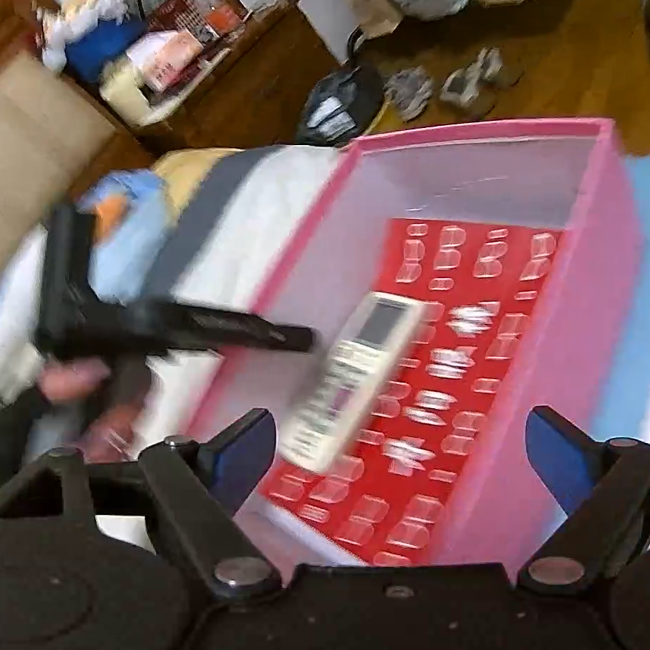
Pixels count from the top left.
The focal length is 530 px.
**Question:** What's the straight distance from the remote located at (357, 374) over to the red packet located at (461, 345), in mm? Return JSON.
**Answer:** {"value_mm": 77}

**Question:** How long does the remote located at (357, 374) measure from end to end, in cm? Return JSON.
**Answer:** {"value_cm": 14.6}

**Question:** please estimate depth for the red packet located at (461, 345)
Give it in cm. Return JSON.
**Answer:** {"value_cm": 35.4}

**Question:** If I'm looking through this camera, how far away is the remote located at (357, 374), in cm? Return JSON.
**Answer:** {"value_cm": 37.3}

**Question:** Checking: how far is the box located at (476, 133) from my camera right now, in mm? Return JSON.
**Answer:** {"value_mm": 326}

